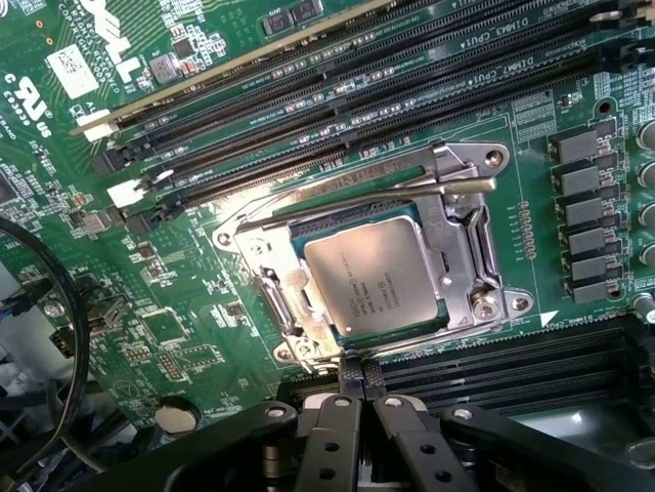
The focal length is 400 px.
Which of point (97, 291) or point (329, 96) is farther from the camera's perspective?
point (97, 291)

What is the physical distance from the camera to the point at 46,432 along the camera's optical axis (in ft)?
0.687

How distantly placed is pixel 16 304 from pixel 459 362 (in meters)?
0.174

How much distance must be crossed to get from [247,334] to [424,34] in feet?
0.414

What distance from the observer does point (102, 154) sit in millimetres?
116

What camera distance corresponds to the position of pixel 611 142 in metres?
0.119

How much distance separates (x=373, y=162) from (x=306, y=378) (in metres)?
0.101

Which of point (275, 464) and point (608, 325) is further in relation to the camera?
point (608, 325)

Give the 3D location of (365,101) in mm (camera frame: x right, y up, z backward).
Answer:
(11, 44, -119)

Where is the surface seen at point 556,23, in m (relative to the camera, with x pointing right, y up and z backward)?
(0.060, 0.060, -0.105)

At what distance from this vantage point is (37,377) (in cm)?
21.6

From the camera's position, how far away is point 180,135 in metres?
0.128

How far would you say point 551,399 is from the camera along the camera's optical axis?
162 millimetres

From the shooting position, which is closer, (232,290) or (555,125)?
(555,125)

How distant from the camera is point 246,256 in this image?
144 millimetres

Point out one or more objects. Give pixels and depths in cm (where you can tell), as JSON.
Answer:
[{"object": "green motherboard", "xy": [133, 205]}, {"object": "metal-framed socket", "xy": [466, 241], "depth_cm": 13.2}, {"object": "cpu", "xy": [375, 275], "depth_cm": 13.8}]

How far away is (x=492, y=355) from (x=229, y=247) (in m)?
0.108

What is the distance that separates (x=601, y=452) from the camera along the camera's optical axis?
6.30 inches
